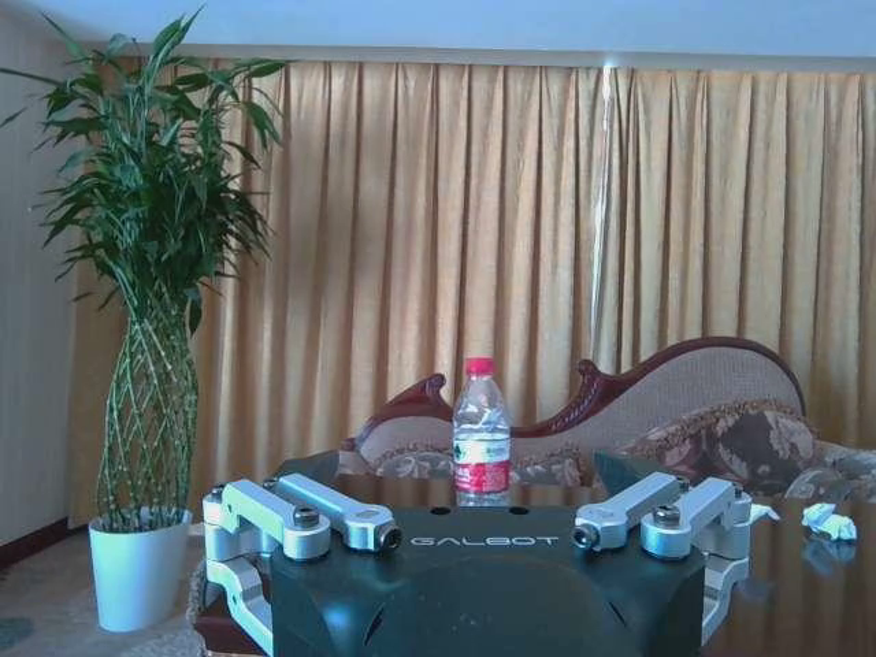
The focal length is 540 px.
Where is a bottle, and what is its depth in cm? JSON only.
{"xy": [481, 433], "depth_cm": 59.4}
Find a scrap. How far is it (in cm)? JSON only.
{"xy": [830, 520], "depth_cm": 66.6}
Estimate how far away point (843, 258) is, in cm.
254.7
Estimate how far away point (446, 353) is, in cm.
257.4
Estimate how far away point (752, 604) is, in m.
0.49
